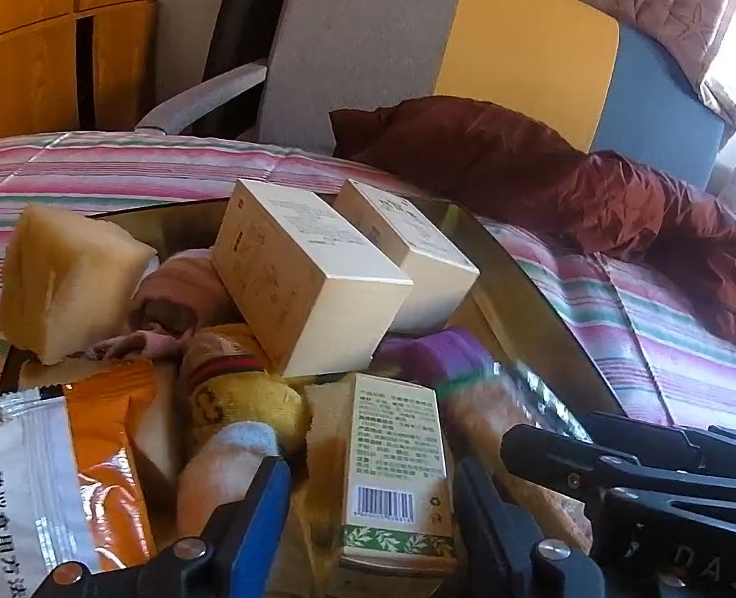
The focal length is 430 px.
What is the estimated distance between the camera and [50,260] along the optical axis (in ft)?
0.409

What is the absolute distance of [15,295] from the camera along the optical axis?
0.128 m

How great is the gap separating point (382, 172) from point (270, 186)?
250 mm

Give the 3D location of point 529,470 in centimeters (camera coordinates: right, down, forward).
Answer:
(5.6, 5.8, 13.1)

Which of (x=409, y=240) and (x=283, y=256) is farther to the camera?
(x=409, y=240)

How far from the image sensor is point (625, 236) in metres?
0.392

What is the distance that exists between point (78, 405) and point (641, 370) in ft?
1.184

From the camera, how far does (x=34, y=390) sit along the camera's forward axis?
0.111 meters

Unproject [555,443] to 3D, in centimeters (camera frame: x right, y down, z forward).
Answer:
(6.3, 4.7, 12.6)

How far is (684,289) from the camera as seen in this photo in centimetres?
42.6

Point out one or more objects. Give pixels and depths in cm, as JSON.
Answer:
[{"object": "chair", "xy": [436, 28], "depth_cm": 79.4}, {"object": "green-and-white carton", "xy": [393, 480], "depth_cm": 11.0}, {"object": "cracker pack", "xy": [492, 417], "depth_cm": 16.9}, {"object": "orange-and-white packet", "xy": [33, 480], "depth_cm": 7.6}, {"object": "yellow sponge", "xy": [68, 285], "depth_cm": 13.2}]

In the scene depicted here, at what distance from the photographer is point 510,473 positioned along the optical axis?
14.7 cm

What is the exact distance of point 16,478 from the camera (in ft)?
0.239

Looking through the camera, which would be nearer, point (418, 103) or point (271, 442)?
point (271, 442)

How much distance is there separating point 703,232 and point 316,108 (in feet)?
2.656

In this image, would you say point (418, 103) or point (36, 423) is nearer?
point (36, 423)

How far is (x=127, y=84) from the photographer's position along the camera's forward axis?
39.48 inches

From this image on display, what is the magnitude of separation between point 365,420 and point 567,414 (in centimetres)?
10.4
